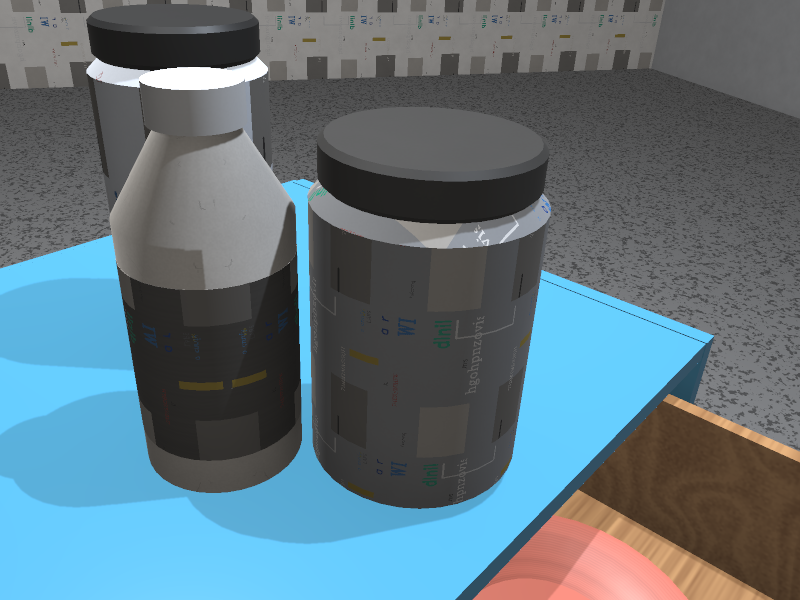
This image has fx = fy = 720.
Of the point at (x=69, y=83) and the jar at (x=422, y=299), the more remote from the camera is the point at (x=69, y=83).
Of the point at (x=747, y=171) and the point at (x=387, y=379), the more remote from the camera is the point at (x=747, y=171).
Of the point at (x=25, y=436) and the bottle at (x=209, y=288), the more remote from the camera is the point at (x=25, y=436).
Of the point at (x=589, y=490) and the point at (x=347, y=153), the more remote from the camera is the point at (x=589, y=490).
